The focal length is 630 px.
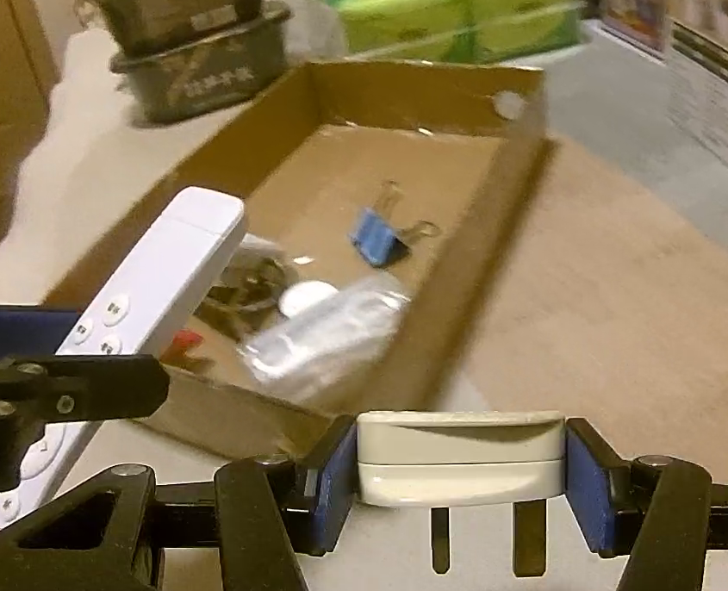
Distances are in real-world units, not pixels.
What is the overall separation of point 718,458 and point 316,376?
0.190m

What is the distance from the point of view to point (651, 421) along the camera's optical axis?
0.930ft

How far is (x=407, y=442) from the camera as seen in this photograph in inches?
4.92

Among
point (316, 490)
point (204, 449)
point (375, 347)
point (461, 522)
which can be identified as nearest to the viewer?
point (316, 490)

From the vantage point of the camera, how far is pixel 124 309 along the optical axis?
0.199 meters

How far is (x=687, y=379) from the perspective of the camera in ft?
0.973

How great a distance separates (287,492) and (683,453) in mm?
234

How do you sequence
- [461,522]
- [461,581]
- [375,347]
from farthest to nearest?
[375,347]
[461,522]
[461,581]

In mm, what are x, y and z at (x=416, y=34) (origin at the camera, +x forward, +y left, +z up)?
(591, -46, 254)

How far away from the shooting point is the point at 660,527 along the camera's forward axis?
7.2 centimetres

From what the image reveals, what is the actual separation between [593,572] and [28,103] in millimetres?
1899

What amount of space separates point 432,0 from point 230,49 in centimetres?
21.4

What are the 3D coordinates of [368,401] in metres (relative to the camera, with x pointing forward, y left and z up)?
(0.256, -0.001, -0.042)

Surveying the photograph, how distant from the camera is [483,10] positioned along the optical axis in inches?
23.37

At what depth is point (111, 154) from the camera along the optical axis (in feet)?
2.115

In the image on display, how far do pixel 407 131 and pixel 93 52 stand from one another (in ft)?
2.479

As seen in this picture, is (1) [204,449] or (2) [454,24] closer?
(1) [204,449]

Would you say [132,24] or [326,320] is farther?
[132,24]

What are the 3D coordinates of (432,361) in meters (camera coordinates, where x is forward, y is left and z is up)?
(0.320, -0.034, -0.033)

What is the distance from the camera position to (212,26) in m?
0.625

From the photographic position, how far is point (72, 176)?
627 millimetres

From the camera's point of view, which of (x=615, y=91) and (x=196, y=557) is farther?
(x=615, y=91)

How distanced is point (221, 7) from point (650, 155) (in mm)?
449
